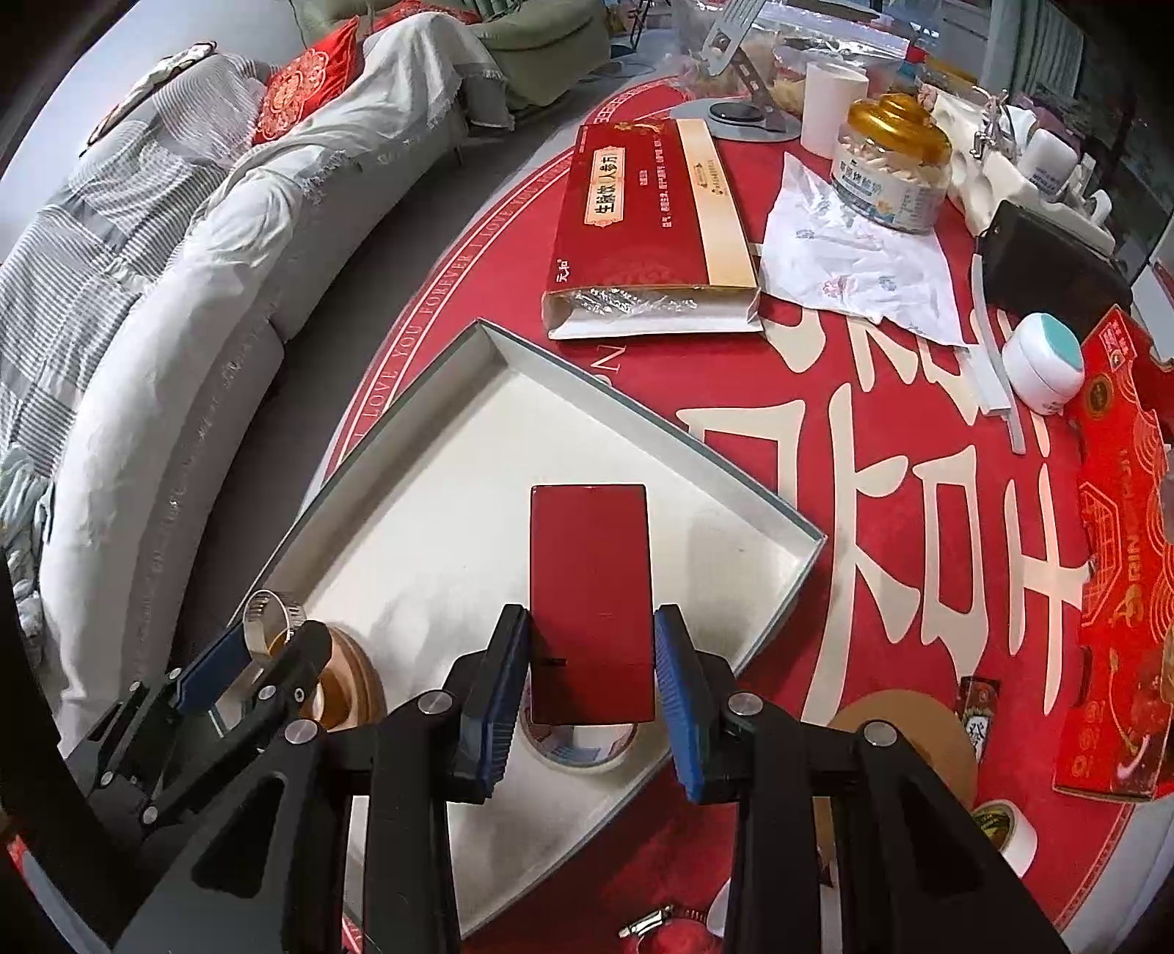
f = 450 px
How wide is the flat red box located at (591,588), so I know how far to open the claw?
33 mm
Which is further off, the white tape roll located at (587,749) or the flat red box located at (591,588)?
the white tape roll
What length does the flat red box located at (591,588) have?
66 mm
The long red gift box located at (646,221) is how far from the camera?
255 mm
Distance of the white tape roll located at (587,749) relative to the long red gift box located at (646,221)?
298 mm
